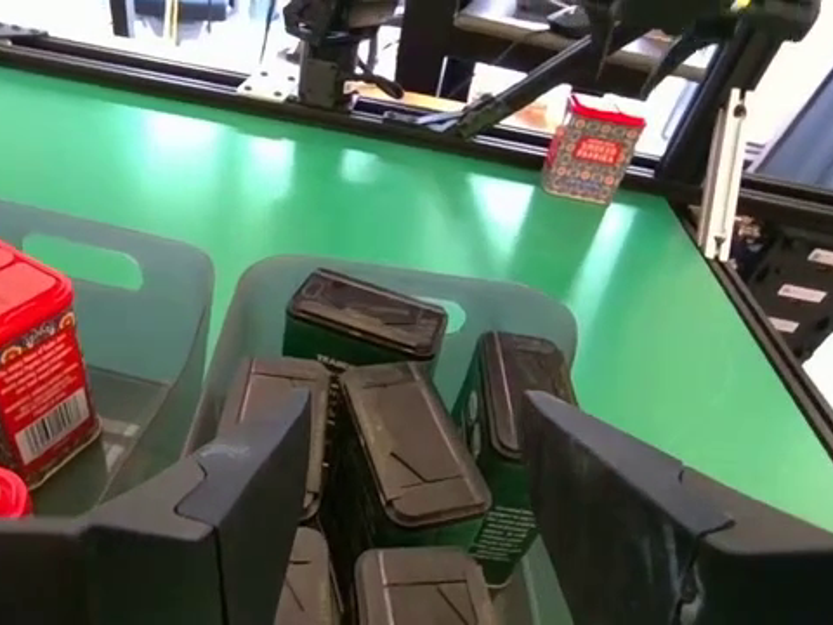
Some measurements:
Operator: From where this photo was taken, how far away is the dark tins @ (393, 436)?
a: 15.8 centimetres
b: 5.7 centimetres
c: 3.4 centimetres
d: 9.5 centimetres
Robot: a
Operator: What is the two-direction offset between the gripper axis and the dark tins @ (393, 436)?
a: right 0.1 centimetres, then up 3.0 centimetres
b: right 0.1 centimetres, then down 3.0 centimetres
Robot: b
